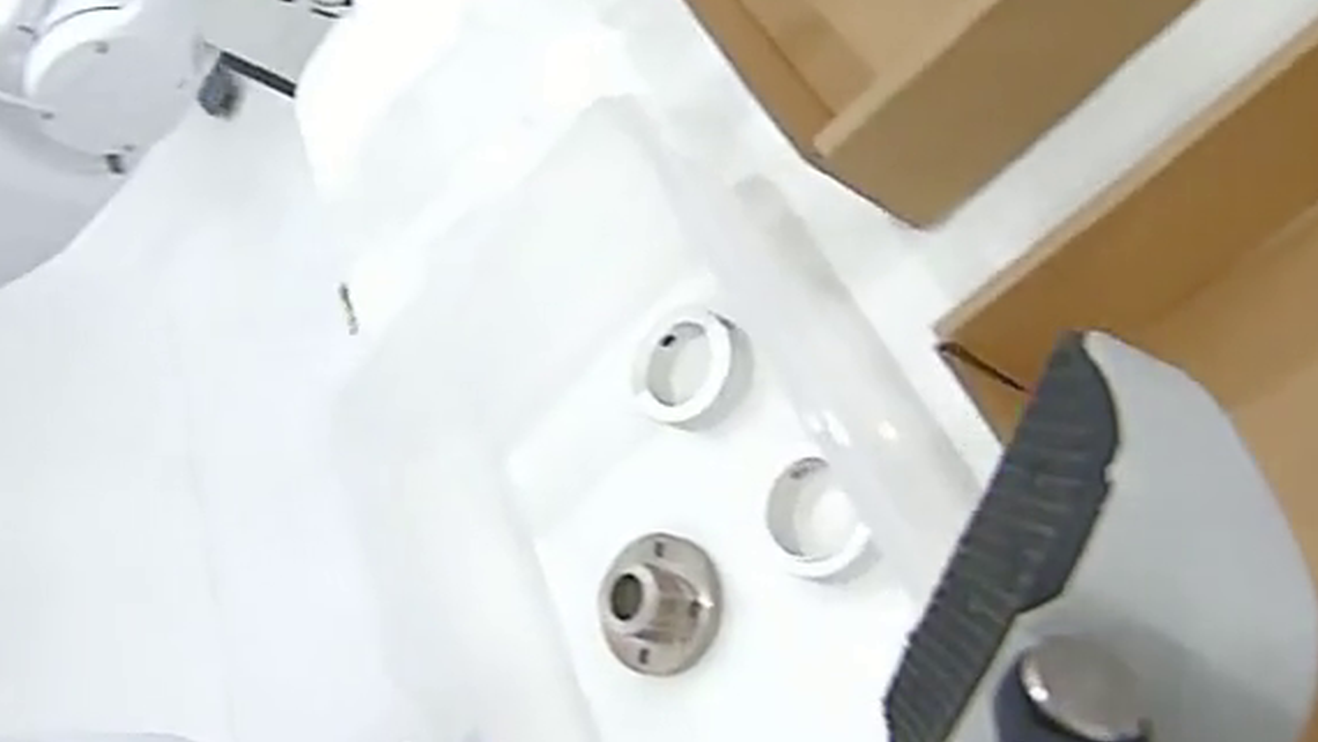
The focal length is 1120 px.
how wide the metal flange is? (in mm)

around 50 mm

